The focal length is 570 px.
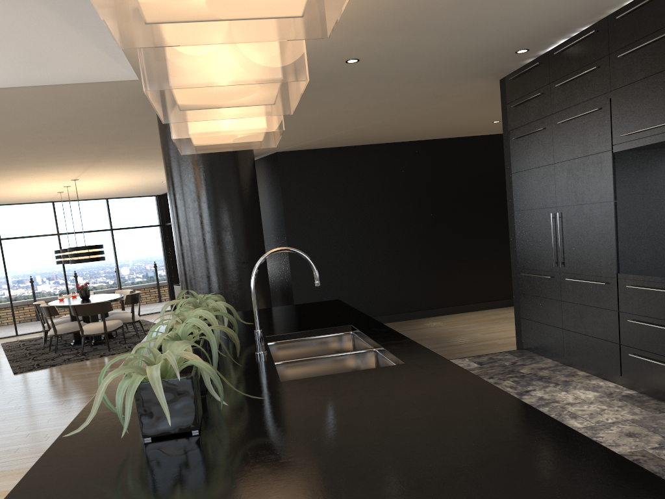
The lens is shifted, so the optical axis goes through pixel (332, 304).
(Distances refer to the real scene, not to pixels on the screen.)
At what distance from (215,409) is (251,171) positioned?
3.60 metres

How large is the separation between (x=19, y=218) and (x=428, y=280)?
8.68 meters

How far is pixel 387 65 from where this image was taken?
441 centimetres

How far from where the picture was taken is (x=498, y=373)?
15.5ft

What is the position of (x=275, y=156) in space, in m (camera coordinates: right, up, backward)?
(-0.85, 2.18, -8.44)

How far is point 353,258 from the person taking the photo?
344 inches

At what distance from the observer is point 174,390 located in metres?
1.42

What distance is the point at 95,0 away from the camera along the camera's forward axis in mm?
1184

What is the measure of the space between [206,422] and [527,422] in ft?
2.64

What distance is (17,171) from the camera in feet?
25.2

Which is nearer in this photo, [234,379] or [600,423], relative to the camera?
[234,379]

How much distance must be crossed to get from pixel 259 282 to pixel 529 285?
2.42 m

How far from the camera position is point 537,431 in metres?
1.22

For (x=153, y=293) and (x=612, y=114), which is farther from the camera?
(x=153, y=293)

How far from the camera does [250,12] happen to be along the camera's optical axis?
1.38 m

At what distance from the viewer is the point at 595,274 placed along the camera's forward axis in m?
4.21

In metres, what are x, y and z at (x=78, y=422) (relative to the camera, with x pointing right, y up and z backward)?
(-0.73, -0.34, -1.64)

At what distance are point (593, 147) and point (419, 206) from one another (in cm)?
484

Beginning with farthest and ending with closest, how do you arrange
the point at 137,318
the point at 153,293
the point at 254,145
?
the point at 153,293, the point at 137,318, the point at 254,145

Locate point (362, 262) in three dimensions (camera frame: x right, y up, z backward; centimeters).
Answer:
(46, 65, -878)

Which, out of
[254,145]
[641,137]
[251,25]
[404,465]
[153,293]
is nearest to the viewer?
[404,465]

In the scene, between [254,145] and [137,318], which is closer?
[254,145]

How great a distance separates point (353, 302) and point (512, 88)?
14.4ft
